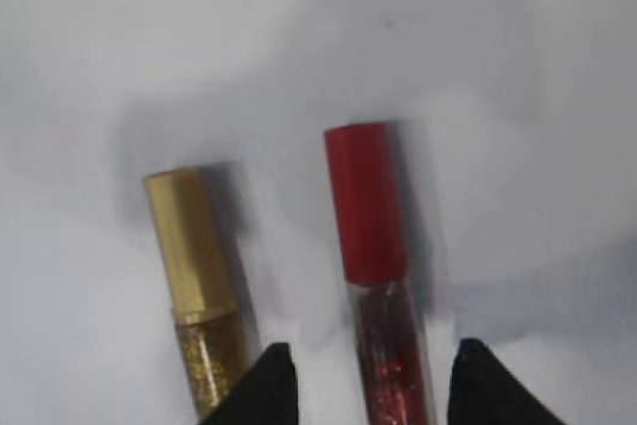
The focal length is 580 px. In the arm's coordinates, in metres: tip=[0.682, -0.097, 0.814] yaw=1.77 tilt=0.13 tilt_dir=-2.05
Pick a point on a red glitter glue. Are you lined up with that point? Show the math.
Red glitter glue: at (395, 388)
Spot straight below the gripper: (370, 350)
Gap right in the picture ≈ 0.004 m
Gap up in the picture ≈ -0.008 m
Picture right, in the arm's axes = (cos(yaw), sin(yaw)) = (cos(1.77), sin(1.77)) = (-0.198, 0.980)
Picture up, in the arm's axes = (-sin(yaw), cos(yaw)) = (-0.980, -0.198)
Move = gap right × picture right + gap up × picture up = 0.004 × (-0.198, 0.980) + (-0.008) × (-0.980, -0.198) = (0.007, 0.006) m
Target = tip + move = (0.682, -0.097) + (0.007, 0.006) = (0.689, -0.091) m
Length of the move = √(0.007² + 0.006²) = 0.009 m
Lined up (within 0.02 m)? 0.009 < 0.02, so yes
